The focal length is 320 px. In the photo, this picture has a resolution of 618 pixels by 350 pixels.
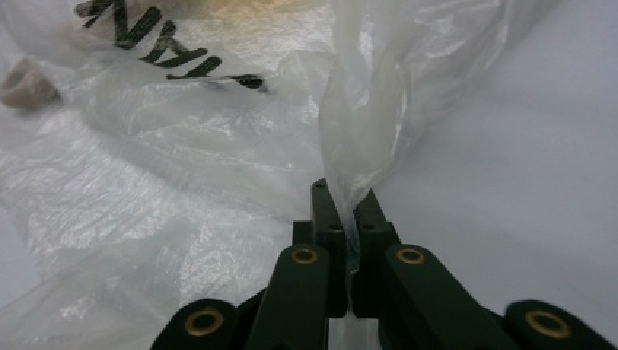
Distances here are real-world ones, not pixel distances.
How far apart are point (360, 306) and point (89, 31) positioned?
0.906 feet

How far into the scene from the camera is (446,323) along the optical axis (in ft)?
0.168

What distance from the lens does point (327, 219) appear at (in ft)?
0.262

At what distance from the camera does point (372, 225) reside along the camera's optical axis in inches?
3.06

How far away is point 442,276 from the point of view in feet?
0.205

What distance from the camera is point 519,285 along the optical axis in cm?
11.5

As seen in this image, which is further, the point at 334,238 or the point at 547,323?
the point at 334,238

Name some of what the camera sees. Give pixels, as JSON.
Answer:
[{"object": "plastic bag", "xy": [365, 124]}]

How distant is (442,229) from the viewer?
13.3 cm

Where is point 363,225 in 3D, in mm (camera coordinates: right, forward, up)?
(13, 78, -12)

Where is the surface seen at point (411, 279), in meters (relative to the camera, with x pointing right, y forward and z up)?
(0.020, 0.062, -0.021)

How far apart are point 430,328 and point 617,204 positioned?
0.404 ft

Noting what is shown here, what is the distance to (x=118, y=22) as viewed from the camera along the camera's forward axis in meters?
0.232

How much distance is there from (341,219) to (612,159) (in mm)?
124

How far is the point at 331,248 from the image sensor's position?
0.076 m
